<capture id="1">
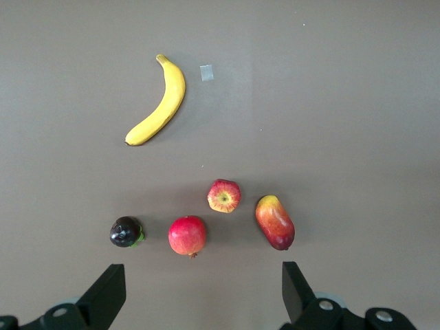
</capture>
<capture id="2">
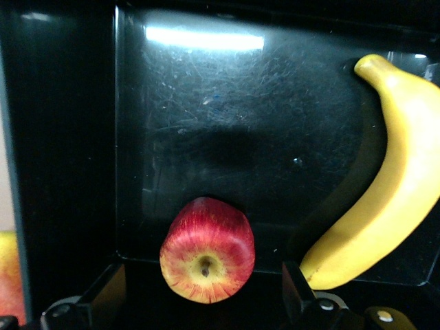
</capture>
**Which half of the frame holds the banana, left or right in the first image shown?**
left

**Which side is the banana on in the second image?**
right

